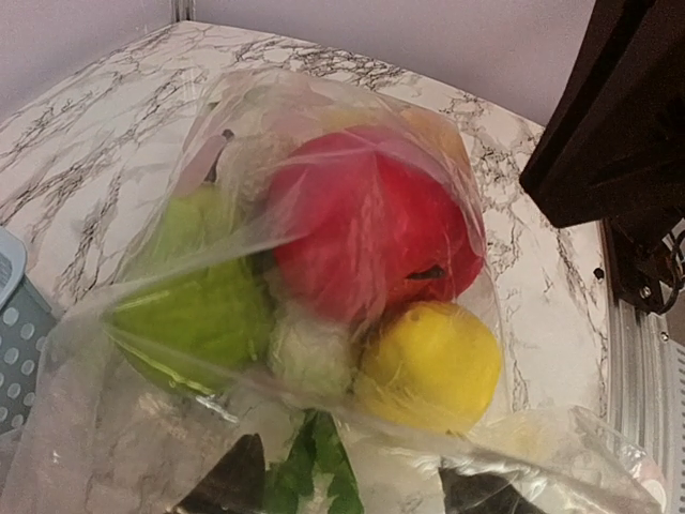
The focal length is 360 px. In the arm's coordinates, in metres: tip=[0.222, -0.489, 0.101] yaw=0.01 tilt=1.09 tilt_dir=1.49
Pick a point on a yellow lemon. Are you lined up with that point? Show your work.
Yellow lemon: pixel (429, 374)
Going straight down, the gripper lands at: (325, 476)
Error right in the picture ~ 0.032 m
Error up in the picture ~ 0.032 m
Picture right, in the arm's axes = (cos(yaw), sin(yaw)) = (cos(0.01), sin(0.01)) = (1.000, 0.010)
Picture up, in the arm's axes = (-sin(yaw), cos(yaw)) = (-0.010, 1.000)
Move = error right * picture right + error up * picture up = 0.032 * (1.000, 0.010) + 0.032 * (-0.010, 1.000) = (0.032, 0.032) m
Goal = tip + move = (0.222, -0.489) + (0.032, 0.032) = (0.254, -0.457) m
Distance to move = sqrt(0.032**2 + 0.032**2) = 0.045 m
Lined up (within 0.02 m)? 0.045 >= 0.02, so no
